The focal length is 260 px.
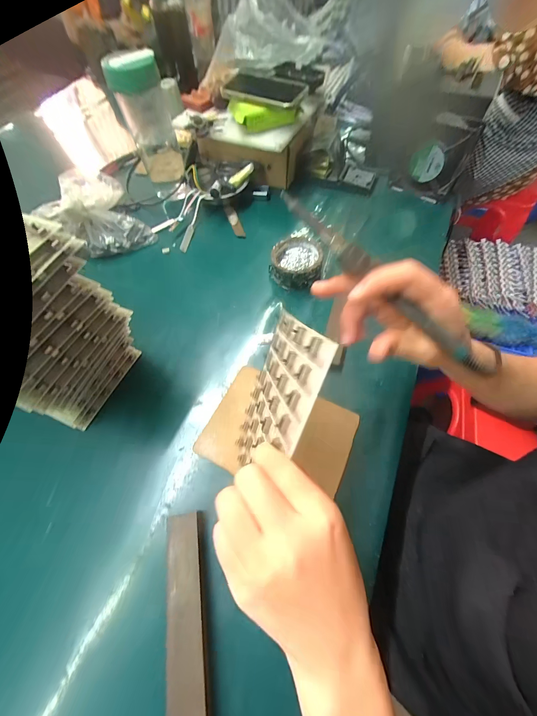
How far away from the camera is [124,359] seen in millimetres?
375

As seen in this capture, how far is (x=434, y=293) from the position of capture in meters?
0.19

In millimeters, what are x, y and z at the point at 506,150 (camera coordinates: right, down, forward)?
(745, -648, 811)

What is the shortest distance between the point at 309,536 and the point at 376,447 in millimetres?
207

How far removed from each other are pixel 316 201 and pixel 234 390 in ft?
1.52

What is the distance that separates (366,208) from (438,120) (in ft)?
0.52

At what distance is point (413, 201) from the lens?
1.757ft

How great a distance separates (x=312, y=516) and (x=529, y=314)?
99.9 centimetres

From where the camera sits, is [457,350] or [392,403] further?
[392,403]

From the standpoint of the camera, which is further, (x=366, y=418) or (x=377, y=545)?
(x=366, y=418)

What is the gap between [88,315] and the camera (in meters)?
0.25

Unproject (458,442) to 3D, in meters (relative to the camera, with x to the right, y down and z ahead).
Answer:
(0.324, 0.144, 0.442)

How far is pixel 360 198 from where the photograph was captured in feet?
1.77

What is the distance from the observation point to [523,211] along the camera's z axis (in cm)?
98.2

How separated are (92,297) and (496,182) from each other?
1.25 metres

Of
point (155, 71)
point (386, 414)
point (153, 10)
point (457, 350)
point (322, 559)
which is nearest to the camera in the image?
point (322, 559)

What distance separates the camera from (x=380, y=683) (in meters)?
0.14

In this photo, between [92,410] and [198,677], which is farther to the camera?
[92,410]

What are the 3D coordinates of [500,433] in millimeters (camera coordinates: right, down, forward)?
(455, 149, 509)

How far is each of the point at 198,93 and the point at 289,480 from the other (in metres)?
0.76

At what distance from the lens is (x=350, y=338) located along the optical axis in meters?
0.23

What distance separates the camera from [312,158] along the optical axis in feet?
1.82

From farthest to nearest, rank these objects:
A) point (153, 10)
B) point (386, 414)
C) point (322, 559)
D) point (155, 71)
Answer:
1. point (153, 10)
2. point (155, 71)
3. point (386, 414)
4. point (322, 559)
